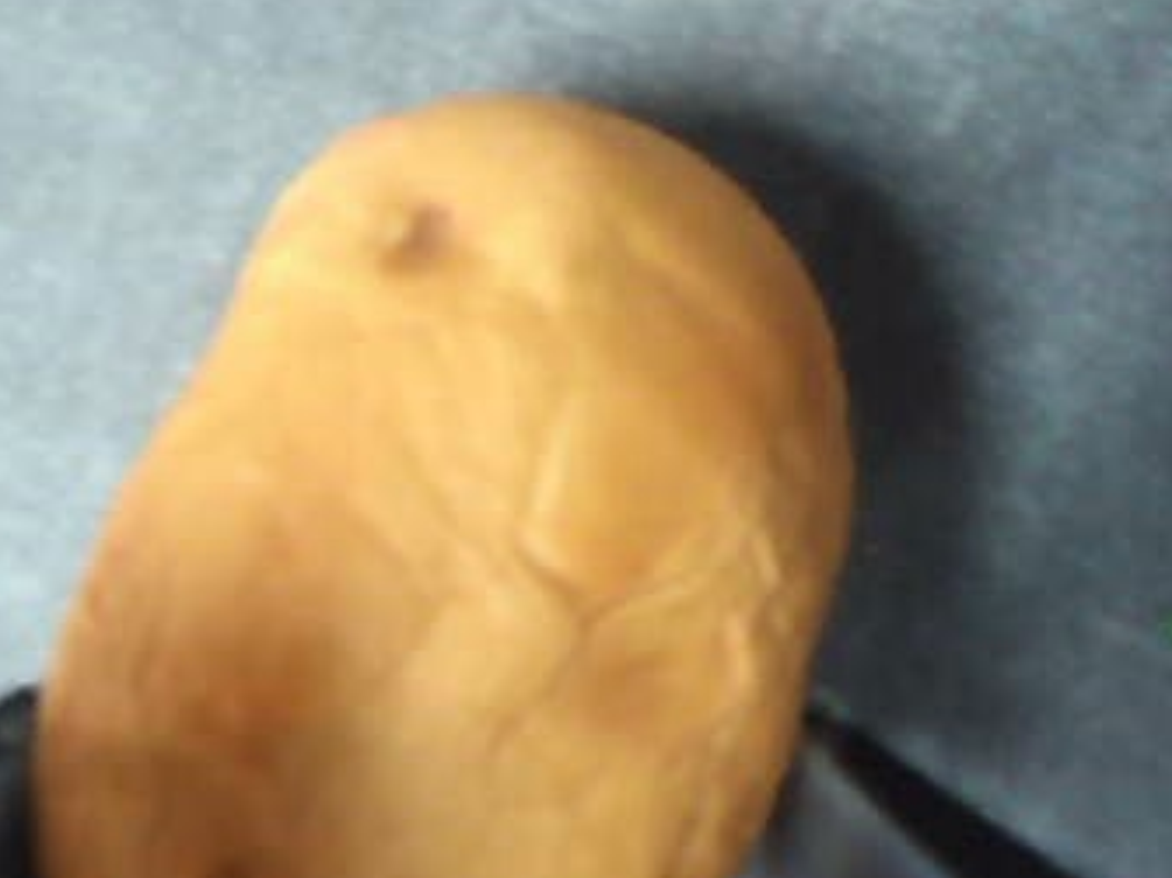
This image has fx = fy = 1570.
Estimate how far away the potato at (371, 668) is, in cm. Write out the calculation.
True span ≈ 4.9 cm
Opposite edges: (95, 551), (759, 832)
Span in the image = sqrt((759 - 95)^2 + (832 - 551)^2) = 721 px
Depth = focal length * true span / span in the image = 1570 * 4.9 / 721 = 10.7 cm
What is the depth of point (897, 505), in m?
0.145
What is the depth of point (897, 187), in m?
0.146
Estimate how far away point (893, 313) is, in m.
0.146
